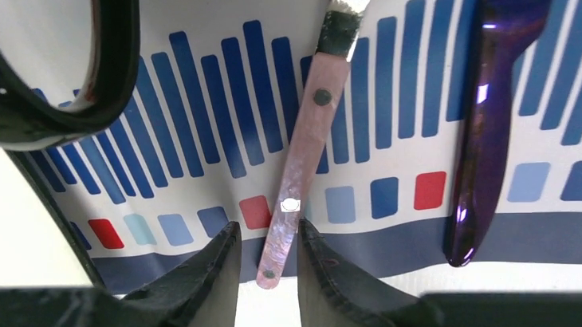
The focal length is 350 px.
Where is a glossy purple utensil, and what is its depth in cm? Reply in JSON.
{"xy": [513, 11], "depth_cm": 10.0}
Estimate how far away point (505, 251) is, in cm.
16.0
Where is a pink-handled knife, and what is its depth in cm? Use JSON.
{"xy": [330, 67], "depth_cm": 11.0}
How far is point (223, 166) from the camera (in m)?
0.140
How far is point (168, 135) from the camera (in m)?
0.132
